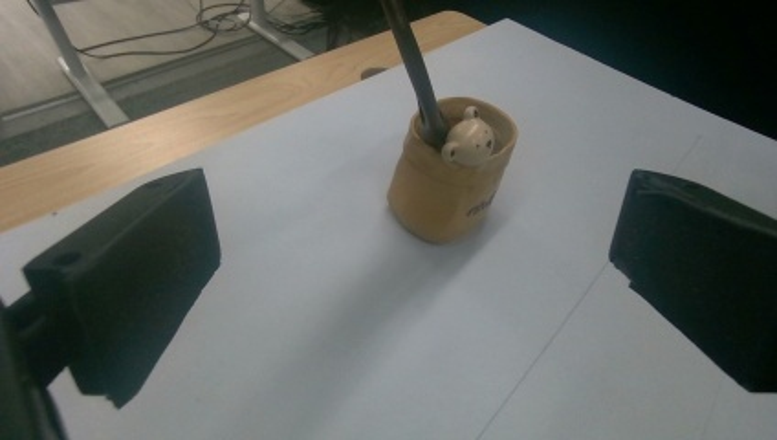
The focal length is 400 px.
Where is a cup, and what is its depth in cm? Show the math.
Pixel: (440, 191)
Opposite edges: (403, 152), (497, 187)
Apparent size = √((497 - 403)² + (187 - 152)²) = 100 px
Physical size ≈ 6.9 cm
Distance from the camera = focal length × physical size / apparent size = 400 × 6.9 / 100 = 27.6 cm
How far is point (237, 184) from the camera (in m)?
0.316
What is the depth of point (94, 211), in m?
0.285
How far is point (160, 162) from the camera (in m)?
0.351
